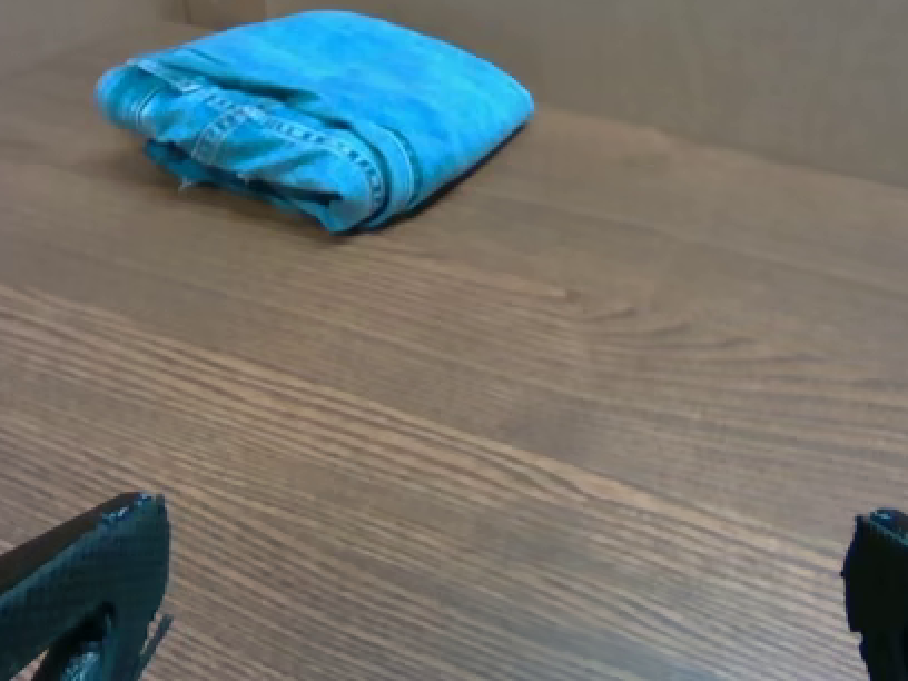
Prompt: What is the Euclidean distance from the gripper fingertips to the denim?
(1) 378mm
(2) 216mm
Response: (1) 378mm

